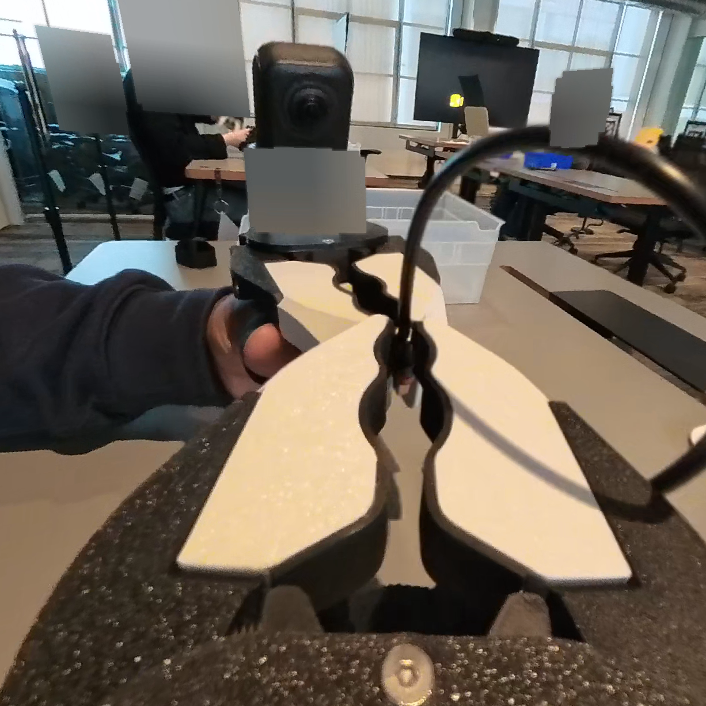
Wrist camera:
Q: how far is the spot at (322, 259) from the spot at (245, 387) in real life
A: The distance is about 9.4 cm.
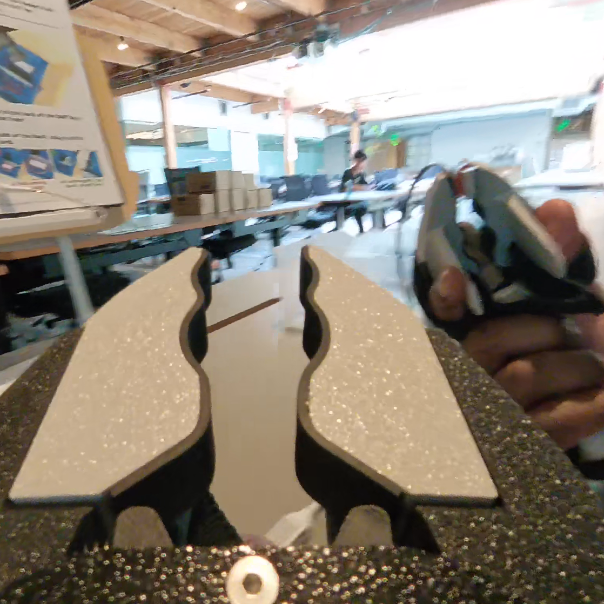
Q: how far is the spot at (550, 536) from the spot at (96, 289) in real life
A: The distance is about 238.3 cm.
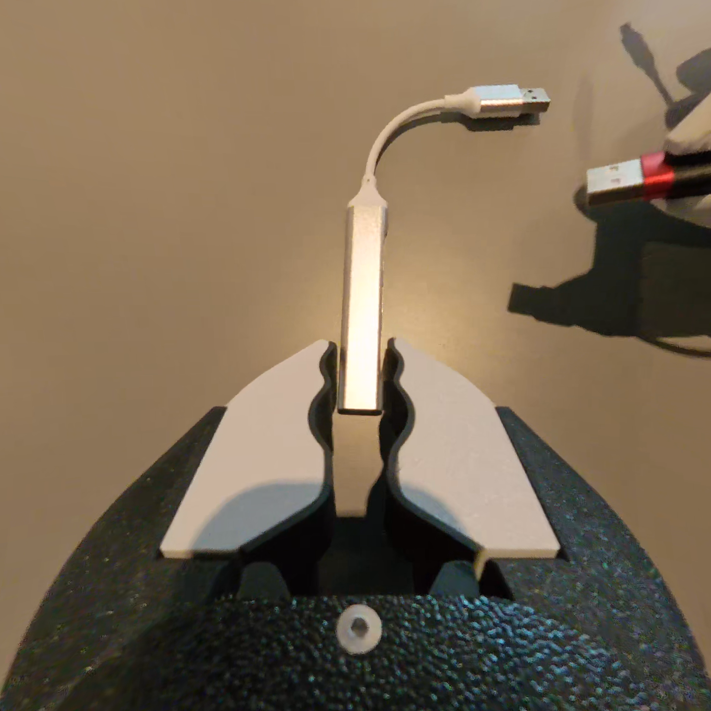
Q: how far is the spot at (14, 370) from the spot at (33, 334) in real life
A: The distance is about 1.5 cm.
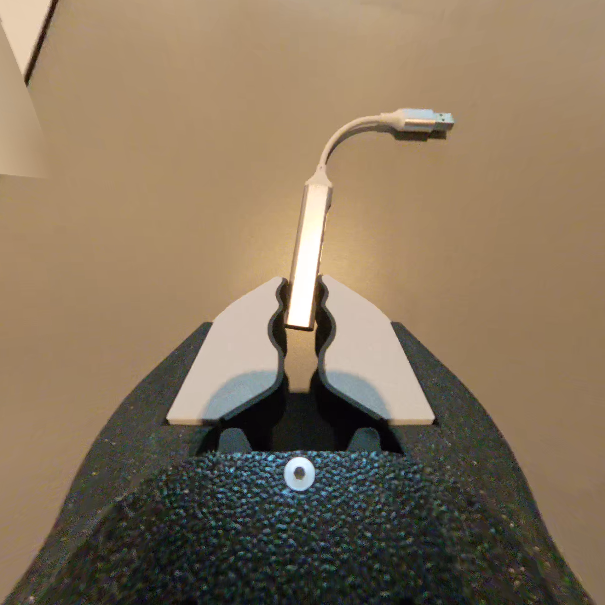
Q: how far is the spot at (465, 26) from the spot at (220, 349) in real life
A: The distance is about 26.4 cm.
